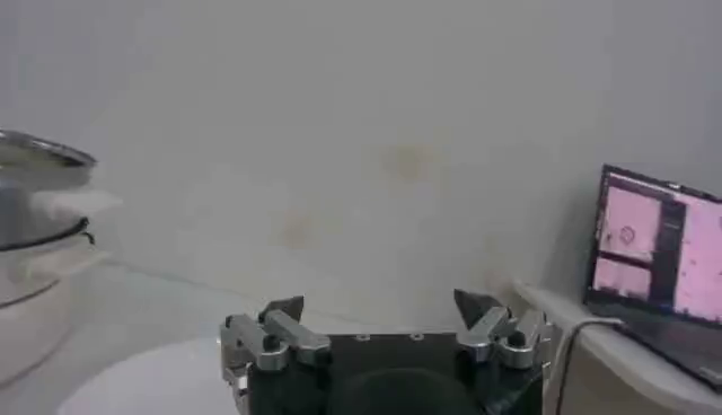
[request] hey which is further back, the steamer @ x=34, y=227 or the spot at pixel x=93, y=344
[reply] The spot at pixel x=93, y=344.
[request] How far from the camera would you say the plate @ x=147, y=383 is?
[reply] That's 38.7 cm.
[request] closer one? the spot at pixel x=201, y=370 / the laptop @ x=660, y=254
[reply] I'd say the spot at pixel x=201, y=370.
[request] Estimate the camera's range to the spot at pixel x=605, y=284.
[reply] It's about 62.0 cm away.
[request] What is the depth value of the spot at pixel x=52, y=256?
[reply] The camera is 34.3 cm from the spot at pixel x=52, y=256.
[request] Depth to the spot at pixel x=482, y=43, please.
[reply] 62.8 cm, roughly.
